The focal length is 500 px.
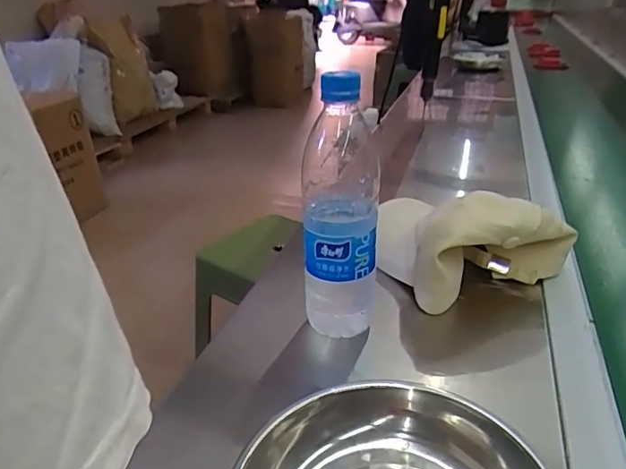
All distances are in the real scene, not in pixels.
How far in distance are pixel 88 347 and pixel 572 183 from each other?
803mm

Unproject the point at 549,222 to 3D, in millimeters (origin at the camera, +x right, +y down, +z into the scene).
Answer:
(232, -12, 490)

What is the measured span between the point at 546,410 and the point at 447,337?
126mm

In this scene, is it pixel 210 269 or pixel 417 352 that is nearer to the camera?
pixel 417 352

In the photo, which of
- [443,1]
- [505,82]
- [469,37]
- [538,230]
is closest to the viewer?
[538,230]

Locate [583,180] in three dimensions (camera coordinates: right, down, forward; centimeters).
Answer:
(44.3, -8.8, 82.0)

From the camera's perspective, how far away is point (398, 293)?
565 millimetres

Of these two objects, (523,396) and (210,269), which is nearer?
(523,396)

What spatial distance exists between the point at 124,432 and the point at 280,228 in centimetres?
103.0

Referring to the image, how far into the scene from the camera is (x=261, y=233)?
1.251 meters

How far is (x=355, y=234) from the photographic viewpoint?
0.405 metres

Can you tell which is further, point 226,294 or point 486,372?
point 226,294

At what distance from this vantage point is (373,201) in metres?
0.424

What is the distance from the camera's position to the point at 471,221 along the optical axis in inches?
18.41

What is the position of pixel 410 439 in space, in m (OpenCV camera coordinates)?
(0.068, 0.141, 0.336)

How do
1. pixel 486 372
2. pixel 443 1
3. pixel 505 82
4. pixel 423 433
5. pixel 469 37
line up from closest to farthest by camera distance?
pixel 423 433, pixel 486 372, pixel 443 1, pixel 505 82, pixel 469 37

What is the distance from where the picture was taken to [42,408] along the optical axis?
0.543 feet

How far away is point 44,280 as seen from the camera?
17.3cm

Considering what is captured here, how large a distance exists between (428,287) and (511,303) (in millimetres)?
137

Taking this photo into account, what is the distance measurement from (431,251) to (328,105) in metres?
0.167

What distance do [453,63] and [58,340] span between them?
187.4 centimetres

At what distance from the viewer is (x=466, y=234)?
0.454 m

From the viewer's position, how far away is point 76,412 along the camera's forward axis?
180mm
